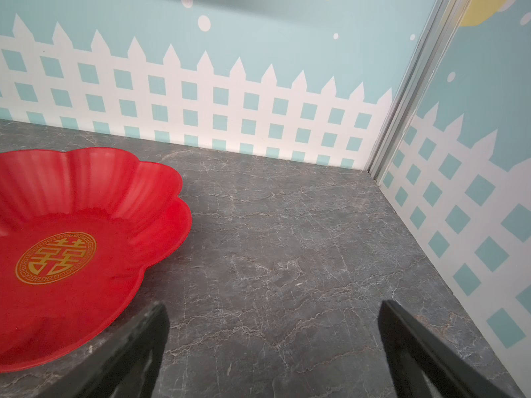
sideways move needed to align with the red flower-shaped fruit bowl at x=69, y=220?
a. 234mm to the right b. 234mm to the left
b
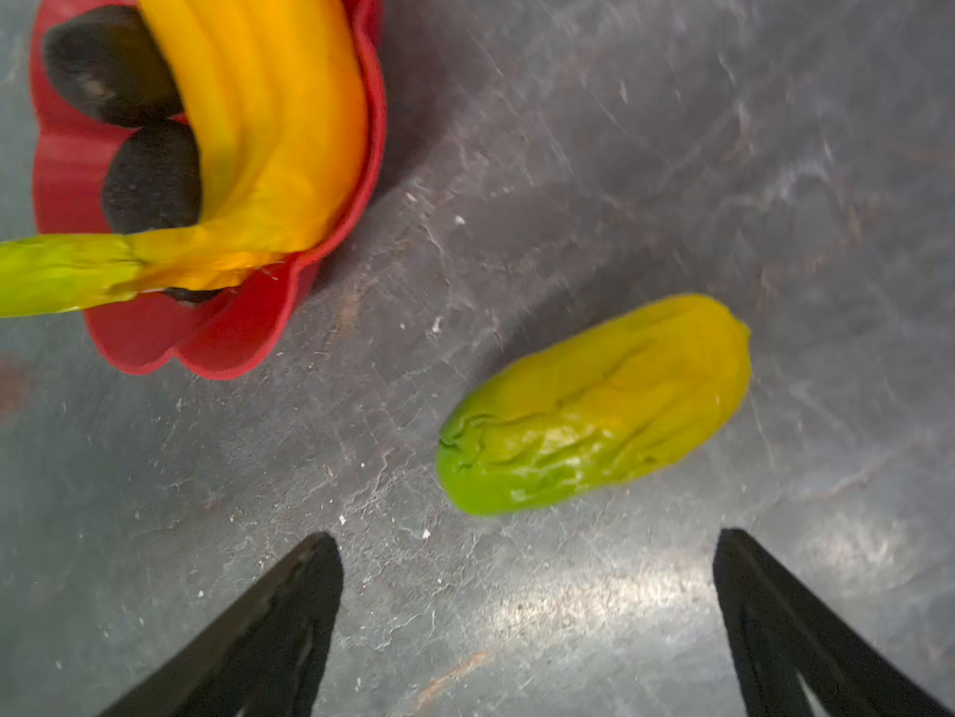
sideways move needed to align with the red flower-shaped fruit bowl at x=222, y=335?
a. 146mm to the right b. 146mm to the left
b
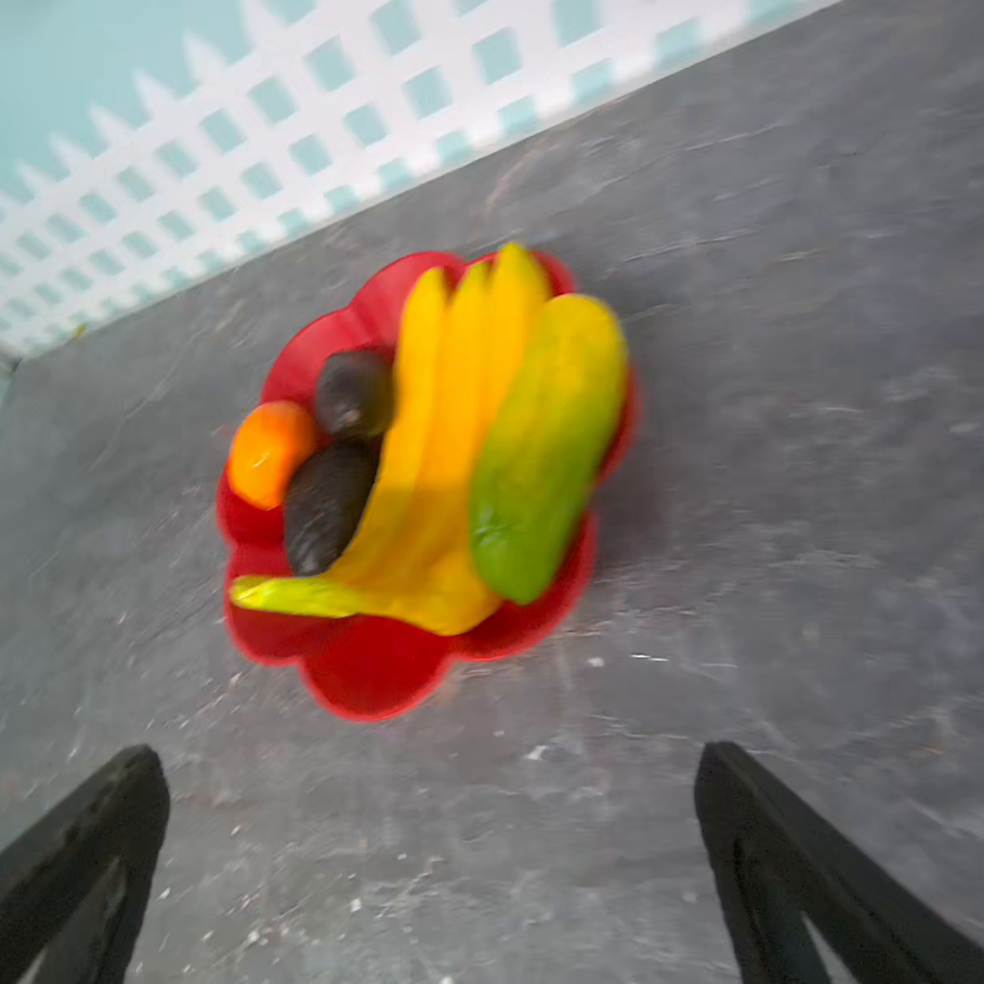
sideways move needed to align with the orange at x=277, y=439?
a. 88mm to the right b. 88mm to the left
b
